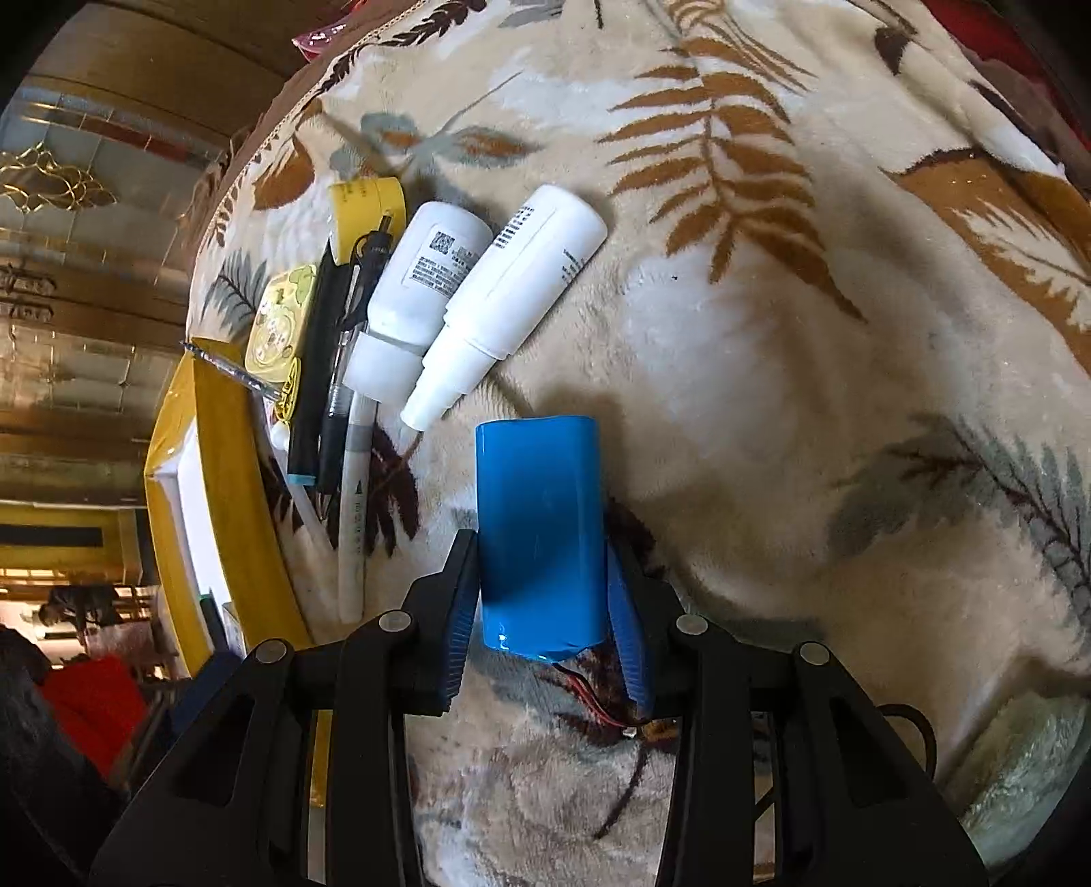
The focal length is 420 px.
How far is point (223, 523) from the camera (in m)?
0.183
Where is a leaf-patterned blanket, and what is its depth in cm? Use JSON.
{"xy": [785, 342], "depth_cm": 10.5}
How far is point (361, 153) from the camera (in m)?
0.184
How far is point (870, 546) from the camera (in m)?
0.088
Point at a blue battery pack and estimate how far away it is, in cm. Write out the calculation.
Position in the image: (539, 526)
Opposite edges: (478, 543), (606, 536)
Apparent size = √((606 − 478)² + (543 − 536)²) = 128 px
Actual size ≈ 3.5 cm
Distance = focal length × actual size / apparent size = 420 × 3.5 / 128 = 11.5 cm
